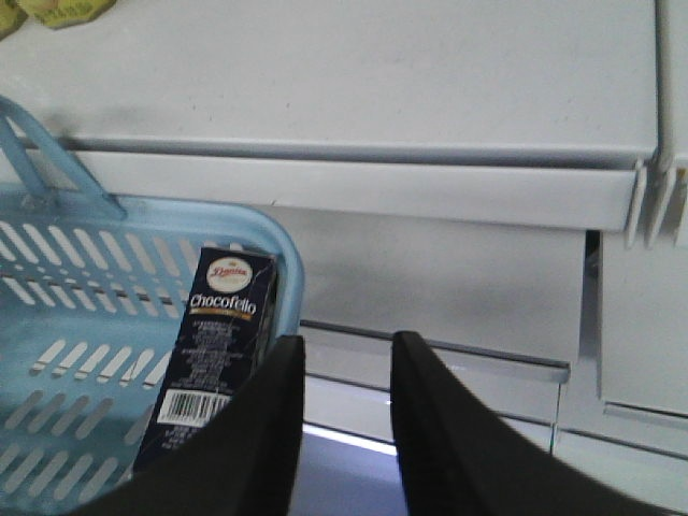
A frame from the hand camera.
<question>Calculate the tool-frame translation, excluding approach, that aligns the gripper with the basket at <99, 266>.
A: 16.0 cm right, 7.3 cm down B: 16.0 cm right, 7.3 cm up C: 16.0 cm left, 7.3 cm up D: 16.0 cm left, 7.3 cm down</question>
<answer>D: 16.0 cm left, 7.3 cm down</answer>
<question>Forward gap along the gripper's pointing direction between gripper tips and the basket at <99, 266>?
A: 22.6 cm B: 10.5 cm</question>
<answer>A: 22.6 cm</answer>
